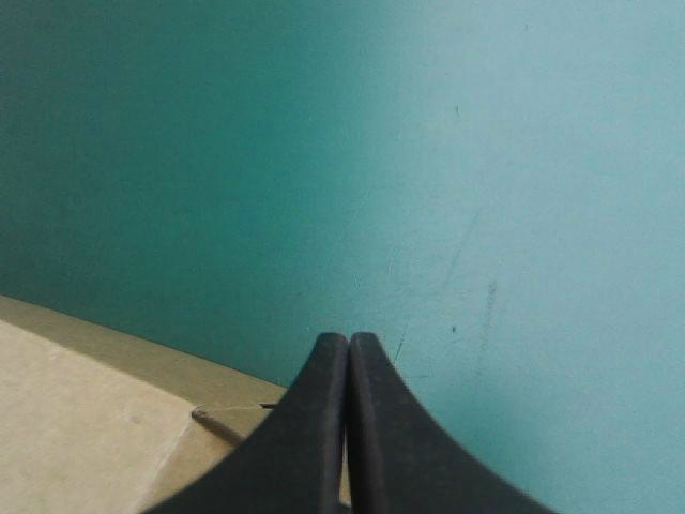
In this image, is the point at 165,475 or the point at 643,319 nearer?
the point at 165,475

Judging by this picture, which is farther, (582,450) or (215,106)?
(215,106)

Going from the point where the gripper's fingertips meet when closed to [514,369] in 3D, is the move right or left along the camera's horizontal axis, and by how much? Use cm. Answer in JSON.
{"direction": "right", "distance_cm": 11.0}

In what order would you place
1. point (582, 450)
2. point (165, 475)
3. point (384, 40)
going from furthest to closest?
point (384, 40)
point (582, 450)
point (165, 475)

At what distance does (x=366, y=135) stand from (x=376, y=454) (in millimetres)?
364

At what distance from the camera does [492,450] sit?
331 mm

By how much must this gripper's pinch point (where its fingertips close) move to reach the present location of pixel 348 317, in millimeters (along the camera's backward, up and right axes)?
(-258, -29, 4)

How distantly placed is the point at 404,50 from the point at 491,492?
413mm

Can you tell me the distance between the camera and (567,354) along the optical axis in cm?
33.6

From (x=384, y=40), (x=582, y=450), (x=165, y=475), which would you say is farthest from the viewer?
(x=384, y=40)

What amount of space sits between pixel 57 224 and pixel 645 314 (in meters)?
0.459

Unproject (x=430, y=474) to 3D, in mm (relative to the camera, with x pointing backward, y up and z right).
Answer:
(-68, -31, 11)

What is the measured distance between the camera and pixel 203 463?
20.6cm

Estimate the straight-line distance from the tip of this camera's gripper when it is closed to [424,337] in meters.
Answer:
0.250

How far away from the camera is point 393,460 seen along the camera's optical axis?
0.071 m

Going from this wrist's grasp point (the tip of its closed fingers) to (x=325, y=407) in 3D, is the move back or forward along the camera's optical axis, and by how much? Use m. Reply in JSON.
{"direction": "back", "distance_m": 0.036}

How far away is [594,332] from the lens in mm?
337

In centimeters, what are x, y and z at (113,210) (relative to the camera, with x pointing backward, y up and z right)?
(-45.3, 1.9, -19.4)

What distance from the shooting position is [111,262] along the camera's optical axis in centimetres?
43.9

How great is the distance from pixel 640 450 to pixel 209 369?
0.853 feet

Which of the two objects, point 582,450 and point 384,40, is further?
point 384,40

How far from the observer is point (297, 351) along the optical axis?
381 mm

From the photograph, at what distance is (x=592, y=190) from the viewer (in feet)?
1.198

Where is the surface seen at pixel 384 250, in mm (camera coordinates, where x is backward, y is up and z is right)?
(-389, -13, 32)

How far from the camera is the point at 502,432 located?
1.091ft

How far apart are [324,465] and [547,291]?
31.4 centimetres

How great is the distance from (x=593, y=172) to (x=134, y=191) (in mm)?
361
